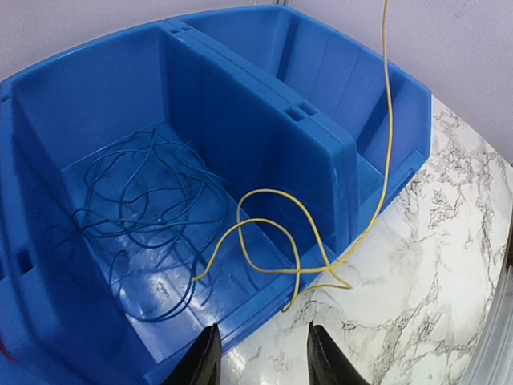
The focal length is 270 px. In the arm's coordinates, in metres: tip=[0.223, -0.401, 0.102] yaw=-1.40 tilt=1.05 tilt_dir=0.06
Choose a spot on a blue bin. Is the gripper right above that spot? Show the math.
Blue bin: at (223, 82)
Spot straight below the gripper: (241, 350)
Error right in the picture ≈ -0.026 m
Error up in the picture ≈ 0.144 m
Picture right, in the arm's axes = (cos(yaw), sin(yaw)) = (cos(-1.40), sin(-1.40)) = (0.170, -0.985)
Picture up, in the arm's axes = (-sin(yaw), cos(yaw)) = (0.985, 0.170)
Move = error right · picture right + error up · picture up = -0.026 · (0.170, -0.985) + 0.144 · (0.985, 0.170) = (0.137, 0.050) m
Target = tip + move = (0.223, -0.401) + (0.137, 0.050) = (0.360, -0.351) m
Distance to move = √(0.137² + 0.050²) = 0.146 m
Lined up (within 0.02 m)? 0.146 ≥ 0.02, so no
